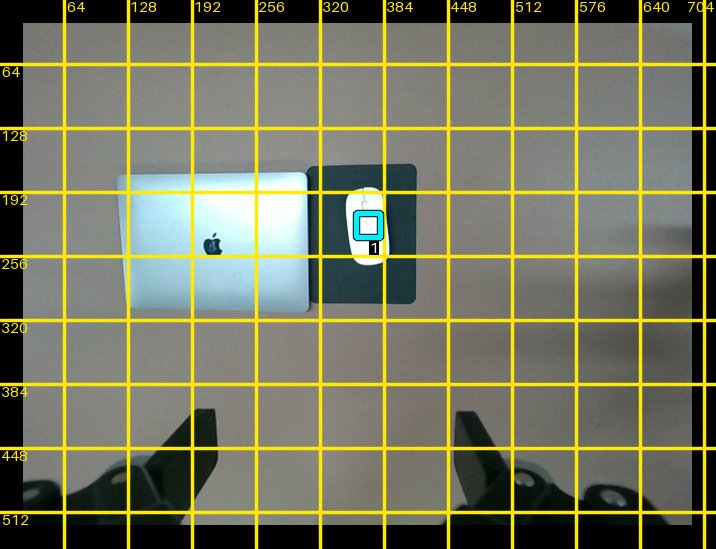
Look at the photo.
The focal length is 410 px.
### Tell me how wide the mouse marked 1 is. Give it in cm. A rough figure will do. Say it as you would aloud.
six centimetres

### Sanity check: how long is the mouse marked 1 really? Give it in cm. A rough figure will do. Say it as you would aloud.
eleven centimetres

